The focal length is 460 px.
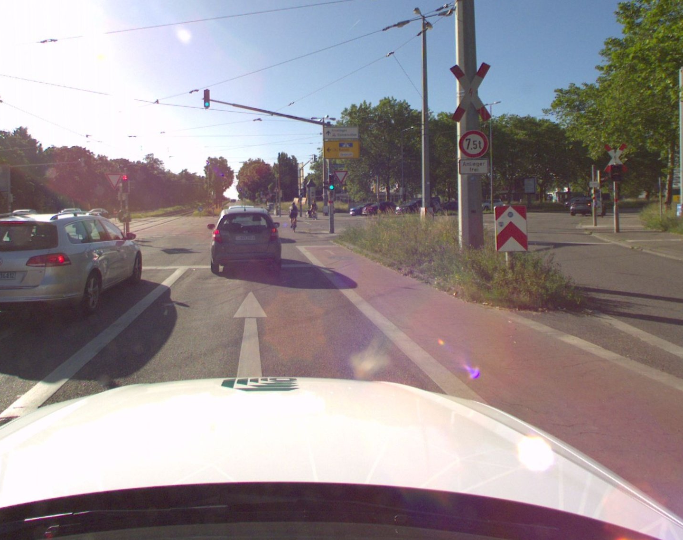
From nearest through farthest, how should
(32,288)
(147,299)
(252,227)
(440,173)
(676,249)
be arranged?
(32,288) < (147,299) < (252,227) < (676,249) < (440,173)

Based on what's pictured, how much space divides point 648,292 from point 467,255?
9.44 ft

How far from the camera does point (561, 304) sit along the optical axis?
7.68 metres

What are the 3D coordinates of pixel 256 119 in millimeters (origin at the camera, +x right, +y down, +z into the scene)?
(-4017, -6872, 20537)

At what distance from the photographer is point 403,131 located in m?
66.9

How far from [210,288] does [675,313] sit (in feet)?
23.5

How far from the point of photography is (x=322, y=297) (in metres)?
8.03

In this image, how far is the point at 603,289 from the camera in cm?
947

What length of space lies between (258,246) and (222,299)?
2.50m

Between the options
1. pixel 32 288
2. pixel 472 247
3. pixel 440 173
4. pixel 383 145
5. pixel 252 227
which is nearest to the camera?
pixel 32 288

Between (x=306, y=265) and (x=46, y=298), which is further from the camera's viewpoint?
(x=306, y=265)

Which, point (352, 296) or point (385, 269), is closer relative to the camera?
point (352, 296)

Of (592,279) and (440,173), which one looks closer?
(592,279)

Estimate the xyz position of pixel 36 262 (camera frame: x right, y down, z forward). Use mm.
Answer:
(-3942, -42, 5382)

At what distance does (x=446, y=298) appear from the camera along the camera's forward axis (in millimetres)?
8260

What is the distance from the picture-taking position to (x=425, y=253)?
11.3m

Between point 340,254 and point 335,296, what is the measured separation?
673 centimetres

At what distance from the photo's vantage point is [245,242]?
10012 mm

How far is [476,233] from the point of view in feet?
27.6

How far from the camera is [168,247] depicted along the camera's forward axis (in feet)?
57.5

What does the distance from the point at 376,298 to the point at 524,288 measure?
7.35 feet

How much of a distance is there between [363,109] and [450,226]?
63.1 metres

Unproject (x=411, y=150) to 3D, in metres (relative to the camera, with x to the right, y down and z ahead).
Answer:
(10.22, -18.06, 71.58)
